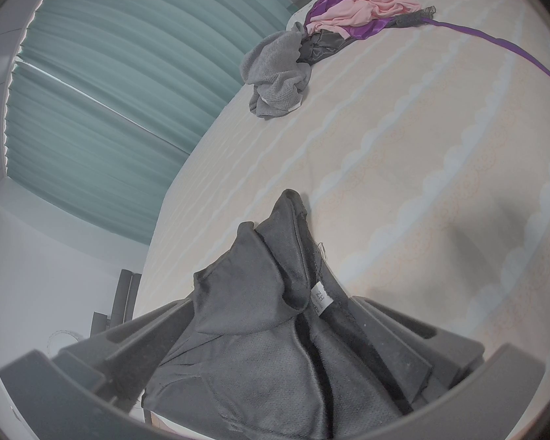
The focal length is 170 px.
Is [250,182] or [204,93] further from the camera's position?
[204,93]

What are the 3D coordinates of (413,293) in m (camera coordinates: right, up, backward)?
(0.088, -0.046, -0.085)

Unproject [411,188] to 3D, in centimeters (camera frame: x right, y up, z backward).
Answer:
(10.3, 2.3, -10.8)

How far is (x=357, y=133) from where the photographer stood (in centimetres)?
16.0

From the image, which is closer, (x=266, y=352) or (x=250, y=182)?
(x=266, y=352)

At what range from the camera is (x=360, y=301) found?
8.4cm

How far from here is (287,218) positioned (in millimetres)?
167

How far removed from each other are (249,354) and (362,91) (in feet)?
1.077

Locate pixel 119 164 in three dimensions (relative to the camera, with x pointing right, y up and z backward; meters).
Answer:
(-1.628, 0.579, -1.329)

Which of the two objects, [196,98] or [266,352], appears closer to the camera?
[266,352]

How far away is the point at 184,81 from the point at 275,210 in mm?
1560

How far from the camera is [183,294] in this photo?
0.968 ft

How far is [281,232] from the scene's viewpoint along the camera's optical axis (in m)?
0.169

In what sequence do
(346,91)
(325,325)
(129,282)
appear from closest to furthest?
(325,325) < (346,91) < (129,282)

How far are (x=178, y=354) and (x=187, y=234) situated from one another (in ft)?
0.915

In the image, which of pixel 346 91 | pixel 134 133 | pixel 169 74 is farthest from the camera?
pixel 134 133

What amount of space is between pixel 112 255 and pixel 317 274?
2749mm

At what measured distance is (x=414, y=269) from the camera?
0.090 m

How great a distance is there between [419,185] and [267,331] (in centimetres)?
17.5

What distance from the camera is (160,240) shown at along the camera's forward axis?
700mm

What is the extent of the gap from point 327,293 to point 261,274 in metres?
0.073

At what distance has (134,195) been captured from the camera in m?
1.640

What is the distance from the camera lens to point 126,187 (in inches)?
60.51
